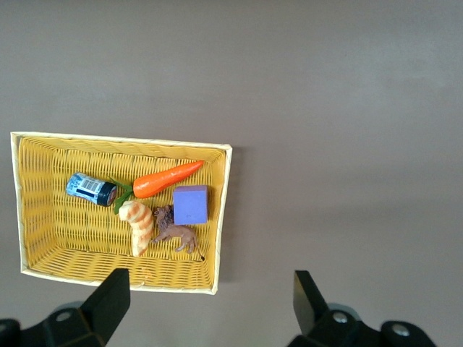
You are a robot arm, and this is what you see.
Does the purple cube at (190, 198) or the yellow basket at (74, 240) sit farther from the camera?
The yellow basket.
